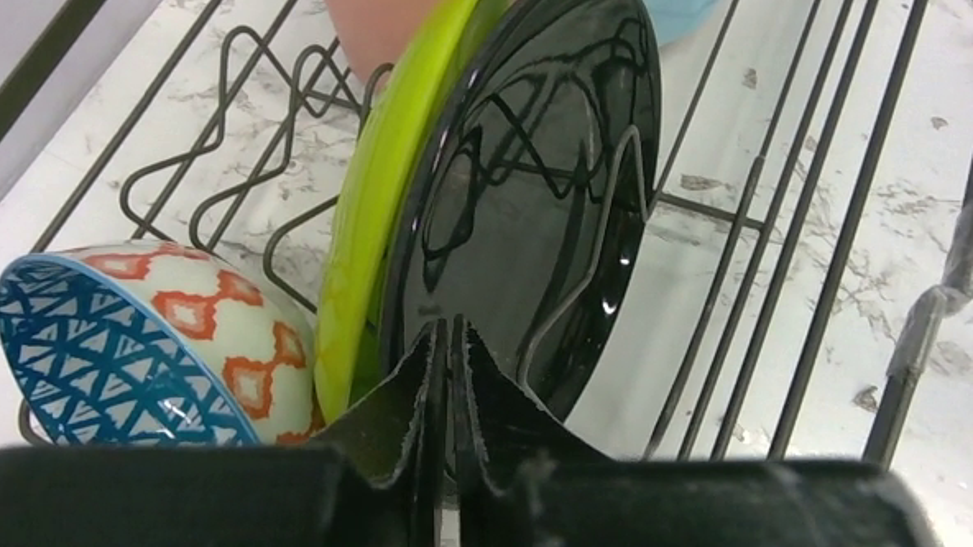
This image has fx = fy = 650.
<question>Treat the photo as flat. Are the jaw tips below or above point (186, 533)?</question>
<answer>above</answer>
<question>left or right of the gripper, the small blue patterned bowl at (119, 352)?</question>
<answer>left</answer>
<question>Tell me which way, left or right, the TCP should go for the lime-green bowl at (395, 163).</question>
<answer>left</answer>
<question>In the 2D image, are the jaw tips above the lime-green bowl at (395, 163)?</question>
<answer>no</answer>
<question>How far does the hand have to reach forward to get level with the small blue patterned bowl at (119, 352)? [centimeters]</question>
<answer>4.1 cm</answer>
